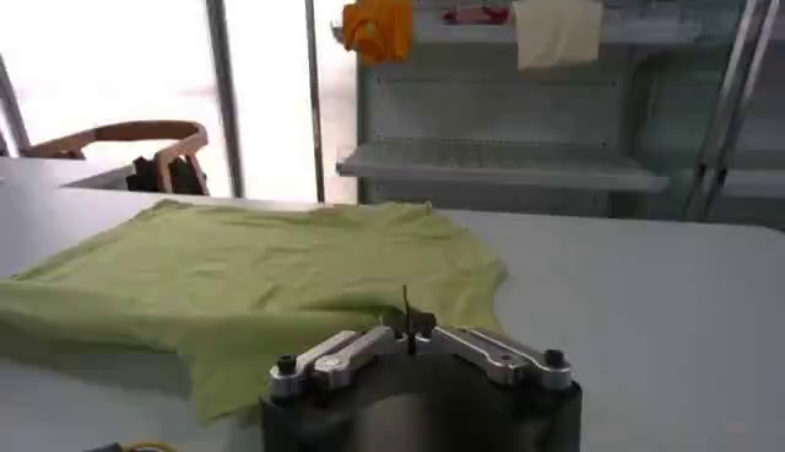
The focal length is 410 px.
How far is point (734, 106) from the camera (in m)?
0.885
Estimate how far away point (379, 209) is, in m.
0.617
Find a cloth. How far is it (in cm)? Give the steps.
Pixel: (557, 23)
Opposite edges: (516, 35), (600, 35)
Apparent size = 600 - 516 = 84 px
Physical size ≈ 19.7 cm
Depth = focal length × physical size / apparent size = 410 × 19.7 / 84 = 96.2 cm
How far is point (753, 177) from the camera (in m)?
1.078
